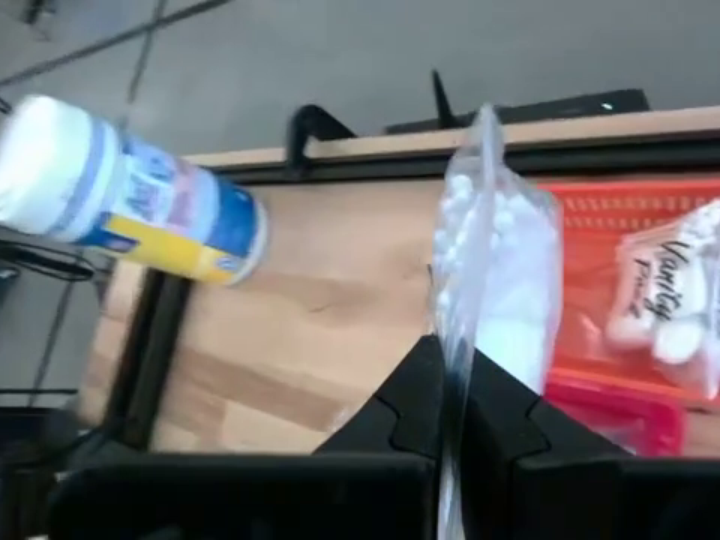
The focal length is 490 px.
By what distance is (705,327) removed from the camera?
21.4 centimetres

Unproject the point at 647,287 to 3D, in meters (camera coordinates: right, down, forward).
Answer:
(0.149, 0.009, 0.241)

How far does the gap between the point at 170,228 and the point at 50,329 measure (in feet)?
7.995

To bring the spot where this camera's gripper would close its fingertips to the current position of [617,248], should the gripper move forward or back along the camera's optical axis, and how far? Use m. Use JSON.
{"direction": "forward", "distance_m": 0.190}

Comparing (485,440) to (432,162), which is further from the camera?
(432,162)

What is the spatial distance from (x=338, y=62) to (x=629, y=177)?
1.608m

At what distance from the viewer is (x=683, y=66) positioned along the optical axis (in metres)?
1.030

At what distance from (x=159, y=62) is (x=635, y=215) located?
2.781m

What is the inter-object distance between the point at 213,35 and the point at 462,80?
4.785 feet

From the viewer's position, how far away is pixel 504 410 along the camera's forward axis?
0.224ft

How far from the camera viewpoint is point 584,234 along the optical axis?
1.042 feet

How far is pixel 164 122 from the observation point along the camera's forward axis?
2.366 metres

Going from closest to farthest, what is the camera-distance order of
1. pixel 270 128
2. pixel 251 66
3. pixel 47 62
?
pixel 270 128
pixel 251 66
pixel 47 62

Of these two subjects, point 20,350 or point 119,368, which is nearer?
point 119,368

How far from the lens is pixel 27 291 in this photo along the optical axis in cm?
272.3

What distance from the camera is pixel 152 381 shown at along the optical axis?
0.542 meters

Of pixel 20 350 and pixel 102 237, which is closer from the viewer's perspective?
pixel 102 237

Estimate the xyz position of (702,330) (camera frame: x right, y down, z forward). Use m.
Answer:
(0.161, 0.028, 0.215)

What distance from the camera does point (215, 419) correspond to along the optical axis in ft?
1.615

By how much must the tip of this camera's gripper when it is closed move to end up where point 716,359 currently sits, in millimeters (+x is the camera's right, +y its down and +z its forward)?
(145, 22, 103)

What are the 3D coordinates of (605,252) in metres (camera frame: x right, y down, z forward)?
(0.162, -0.011, 0.308)

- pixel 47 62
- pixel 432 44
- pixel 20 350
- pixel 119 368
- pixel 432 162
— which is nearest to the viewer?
pixel 432 162

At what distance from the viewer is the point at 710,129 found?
0.902ft

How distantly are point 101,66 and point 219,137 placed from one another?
58.80 inches

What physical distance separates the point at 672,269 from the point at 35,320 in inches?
116.42

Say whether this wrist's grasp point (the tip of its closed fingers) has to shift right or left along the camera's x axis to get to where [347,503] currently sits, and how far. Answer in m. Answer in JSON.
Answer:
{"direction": "left", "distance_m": 0.020}

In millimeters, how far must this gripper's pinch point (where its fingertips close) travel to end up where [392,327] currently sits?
289
